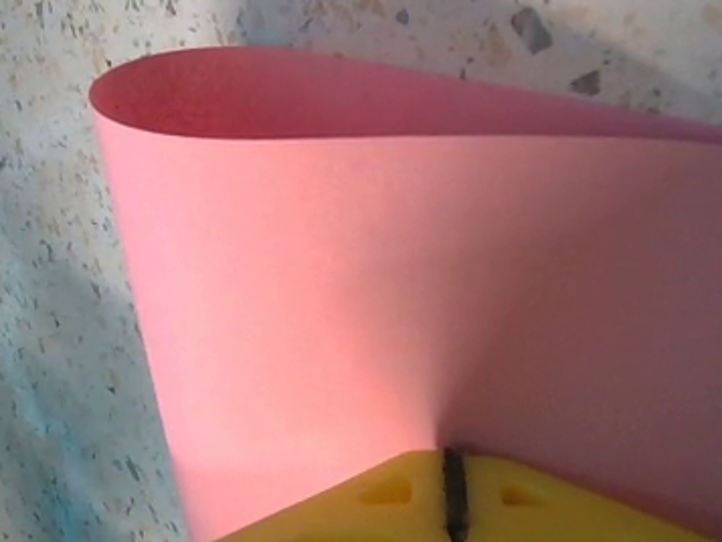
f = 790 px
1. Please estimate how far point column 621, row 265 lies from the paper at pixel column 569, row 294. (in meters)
Around 0.006 meters, point to point.
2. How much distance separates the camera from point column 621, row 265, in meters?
Maybe 0.071 meters.
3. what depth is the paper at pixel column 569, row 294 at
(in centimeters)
That's 7.5 centimeters.
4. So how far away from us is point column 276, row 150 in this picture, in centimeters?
Looks like 9.2 centimeters.
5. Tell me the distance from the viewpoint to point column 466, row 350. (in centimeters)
Roughly 8.5 centimeters.
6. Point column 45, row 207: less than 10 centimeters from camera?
No
